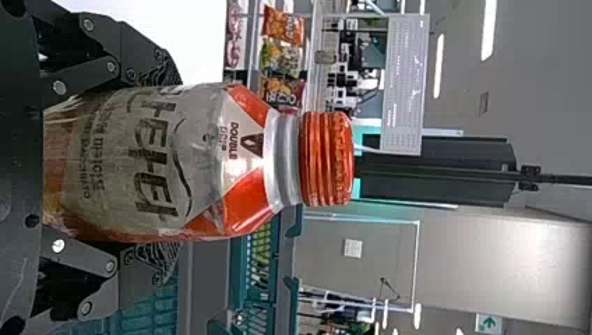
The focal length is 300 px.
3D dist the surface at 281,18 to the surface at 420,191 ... 1.12 m
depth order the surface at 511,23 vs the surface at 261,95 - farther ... the surface at 511,23
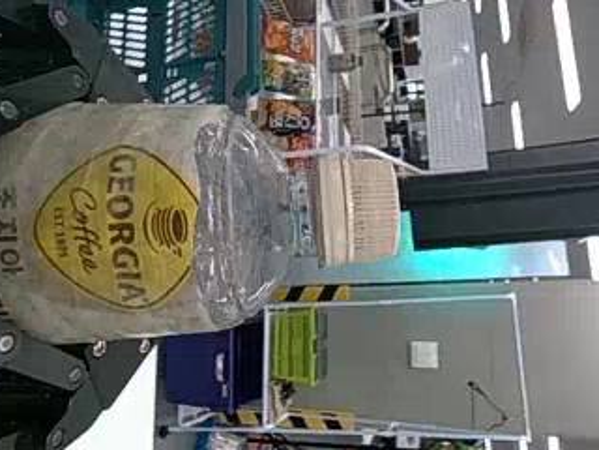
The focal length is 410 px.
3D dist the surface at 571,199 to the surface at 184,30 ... 1.28 m
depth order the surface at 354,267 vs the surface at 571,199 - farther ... the surface at 354,267
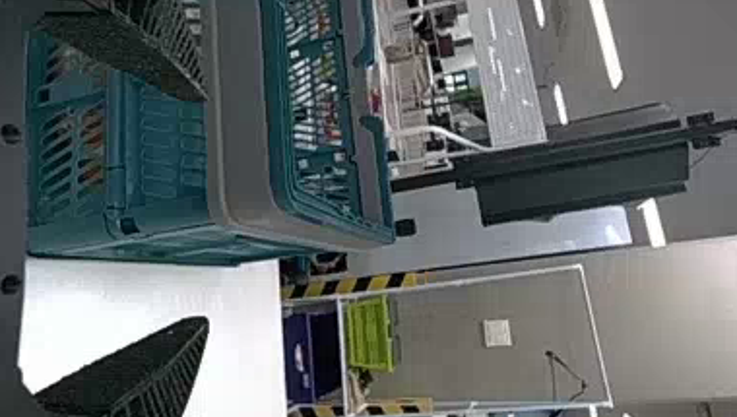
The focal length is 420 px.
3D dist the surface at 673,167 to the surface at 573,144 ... 0.35 m
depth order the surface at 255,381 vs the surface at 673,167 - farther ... the surface at 673,167
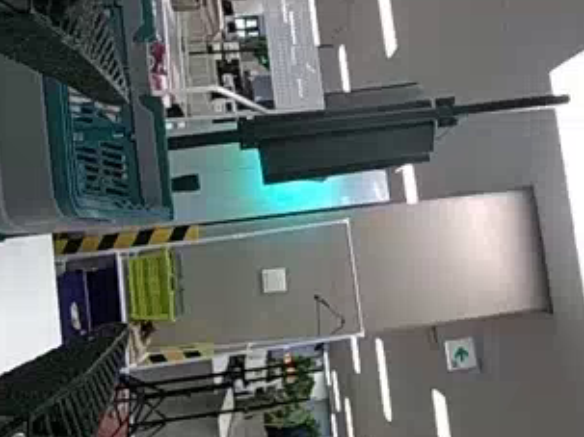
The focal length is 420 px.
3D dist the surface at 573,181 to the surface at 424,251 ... 0.79 m
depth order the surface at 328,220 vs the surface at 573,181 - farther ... the surface at 328,220
